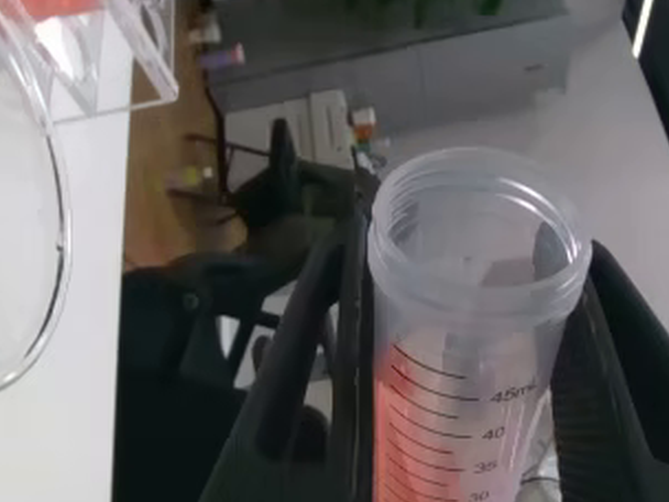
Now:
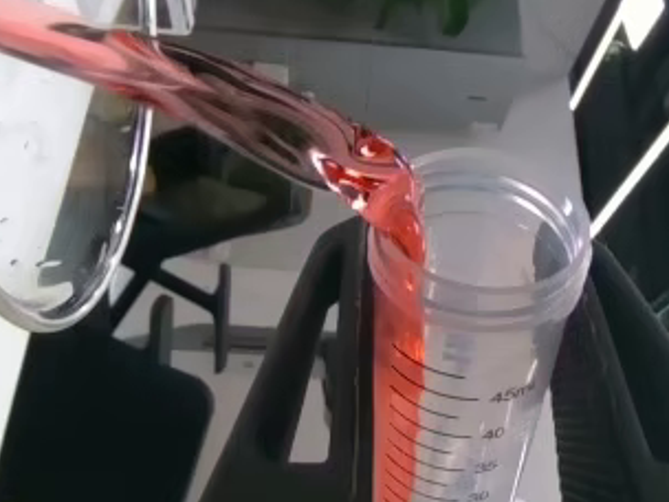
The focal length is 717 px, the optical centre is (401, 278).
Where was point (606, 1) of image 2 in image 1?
out of view
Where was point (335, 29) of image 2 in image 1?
[378, 41]
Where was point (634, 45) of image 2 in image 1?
out of view
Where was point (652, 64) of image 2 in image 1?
out of view
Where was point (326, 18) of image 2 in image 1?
[367, 33]
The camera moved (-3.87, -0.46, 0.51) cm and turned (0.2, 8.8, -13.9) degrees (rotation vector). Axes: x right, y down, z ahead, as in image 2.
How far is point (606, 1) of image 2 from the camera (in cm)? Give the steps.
In image 1: out of view, so can't triangulate
Depth by eye ~ 435.8 cm
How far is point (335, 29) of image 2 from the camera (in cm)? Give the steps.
In image 1: (378, 41)
Lens distortion: small
Corrected for the turn = (378, 41) rotated by (-0.2, -8.8, 13.9) degrees = (326, 29)
Parallax in x = 326 - 335 = -9 px, too small to triangulate
Depth by eye ~ 317.8 cm
